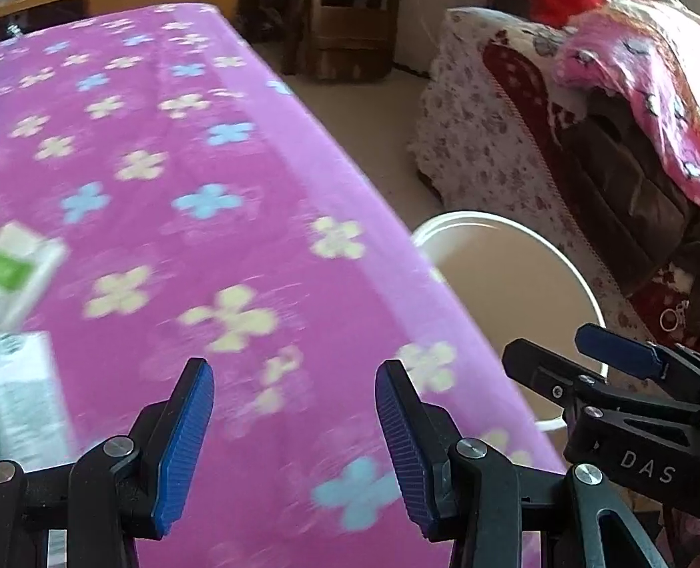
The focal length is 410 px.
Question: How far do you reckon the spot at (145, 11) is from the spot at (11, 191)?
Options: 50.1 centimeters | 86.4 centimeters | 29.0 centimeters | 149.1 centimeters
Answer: 50.1 centimeters

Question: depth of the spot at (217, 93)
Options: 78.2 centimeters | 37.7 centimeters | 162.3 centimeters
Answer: 37.7 centimeters

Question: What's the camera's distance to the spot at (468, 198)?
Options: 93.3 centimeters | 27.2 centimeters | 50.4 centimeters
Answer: 93.3 centimeters

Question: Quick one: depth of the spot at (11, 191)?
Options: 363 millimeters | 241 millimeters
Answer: 241 millimeters

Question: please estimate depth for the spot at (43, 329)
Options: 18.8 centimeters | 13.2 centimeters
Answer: 18.8 centimeters

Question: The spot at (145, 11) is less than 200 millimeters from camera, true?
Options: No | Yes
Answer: No

